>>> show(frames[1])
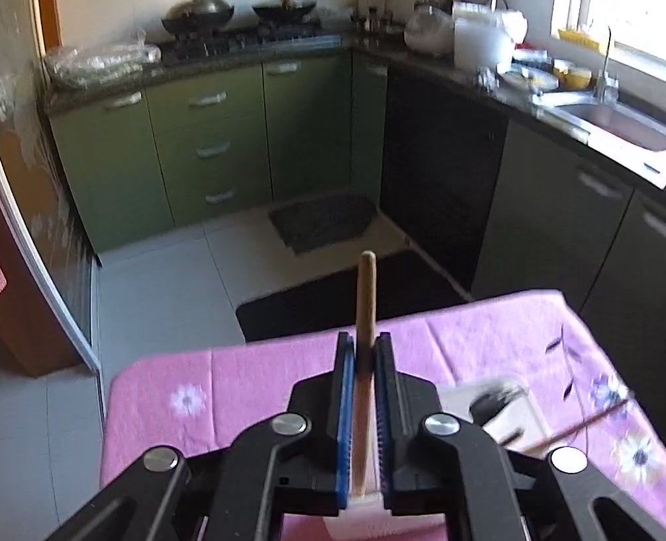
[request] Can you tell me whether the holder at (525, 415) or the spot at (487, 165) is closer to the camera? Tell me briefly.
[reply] The holder at (525, 415) is in front.
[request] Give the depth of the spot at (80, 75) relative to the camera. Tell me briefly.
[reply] Around 1.19 meters.
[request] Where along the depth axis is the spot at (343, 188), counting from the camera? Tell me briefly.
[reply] 2.03 meters or so.
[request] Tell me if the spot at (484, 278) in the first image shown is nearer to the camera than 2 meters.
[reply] yes
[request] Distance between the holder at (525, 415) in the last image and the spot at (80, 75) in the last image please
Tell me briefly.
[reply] The distance is about 1.67 meters.
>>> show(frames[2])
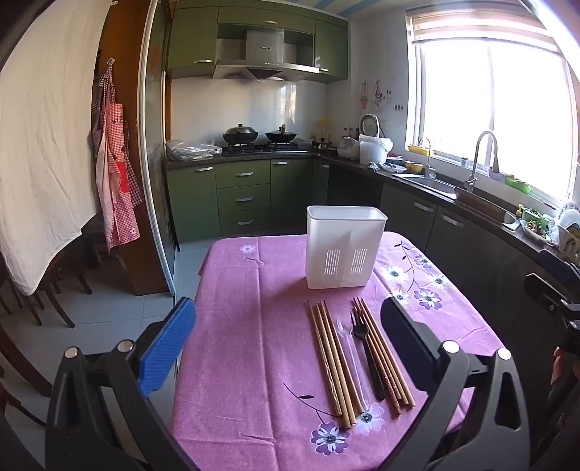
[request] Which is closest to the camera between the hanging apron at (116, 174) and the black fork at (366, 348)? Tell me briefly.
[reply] That would be the black fork.
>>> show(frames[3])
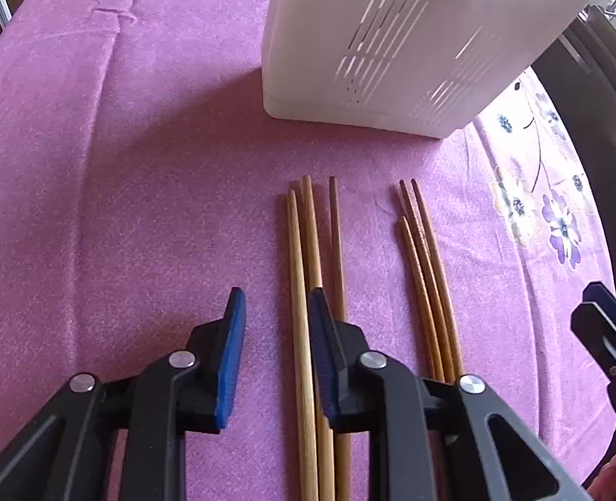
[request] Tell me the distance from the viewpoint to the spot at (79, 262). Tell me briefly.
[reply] That's 0.12 meters.
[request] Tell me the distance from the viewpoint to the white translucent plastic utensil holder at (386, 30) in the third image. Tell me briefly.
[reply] Somewhere near 0.11 meters.
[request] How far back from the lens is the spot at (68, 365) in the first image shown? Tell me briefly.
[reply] Approximately 1.23 meters.
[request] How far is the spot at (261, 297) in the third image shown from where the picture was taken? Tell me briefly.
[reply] About 0.15 meters.
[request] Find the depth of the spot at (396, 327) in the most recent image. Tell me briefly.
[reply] Estimated at 0.16 meters.
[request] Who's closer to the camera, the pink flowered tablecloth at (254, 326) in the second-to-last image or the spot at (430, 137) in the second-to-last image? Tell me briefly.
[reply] Should be the pink flowered tablecloth at (254, 326) in the second-to-last image.
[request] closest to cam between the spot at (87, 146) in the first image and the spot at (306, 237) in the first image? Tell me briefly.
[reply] The spot at (87, 146) in the first image is closer to the camera.
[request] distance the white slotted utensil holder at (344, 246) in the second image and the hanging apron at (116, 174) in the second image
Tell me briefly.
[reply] Around 1.14 meters.
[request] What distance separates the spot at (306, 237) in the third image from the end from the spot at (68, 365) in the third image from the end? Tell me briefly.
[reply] 1.14 meters or so.
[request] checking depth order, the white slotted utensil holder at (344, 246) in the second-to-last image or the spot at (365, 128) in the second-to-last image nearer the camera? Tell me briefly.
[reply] The white slotted utensil holder at (344, 246) in the second-to-last image is the nearer one.
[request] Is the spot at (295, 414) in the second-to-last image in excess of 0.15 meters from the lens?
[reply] yes
